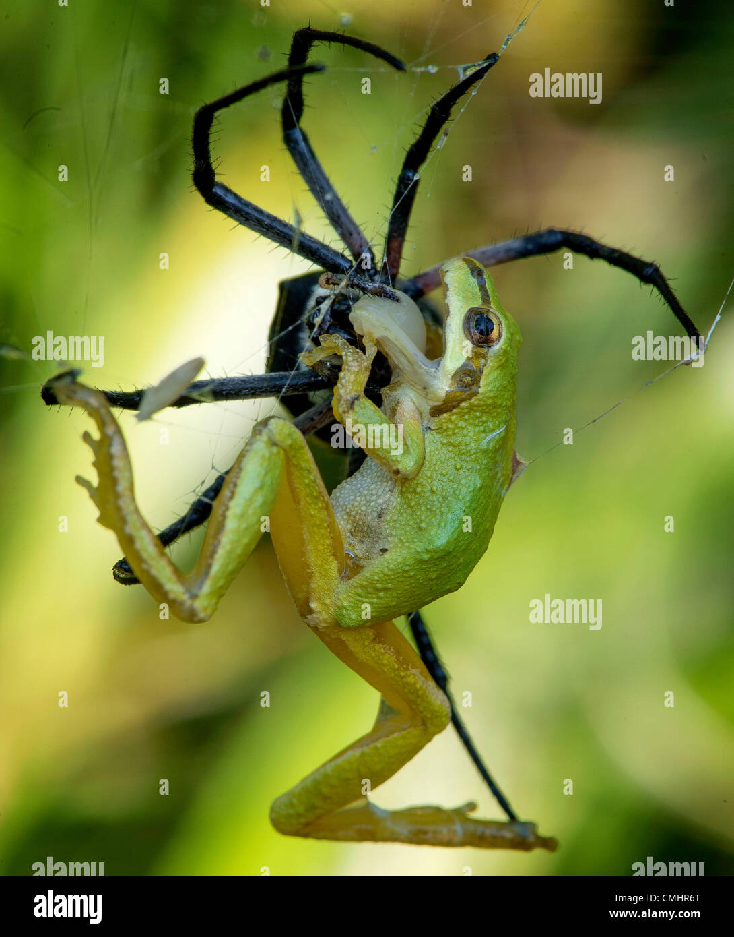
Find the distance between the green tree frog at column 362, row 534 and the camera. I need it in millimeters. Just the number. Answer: 71
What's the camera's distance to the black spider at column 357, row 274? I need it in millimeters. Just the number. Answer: 77
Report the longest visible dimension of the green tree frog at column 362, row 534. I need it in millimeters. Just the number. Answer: 40
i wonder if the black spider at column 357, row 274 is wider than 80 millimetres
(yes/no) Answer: No.
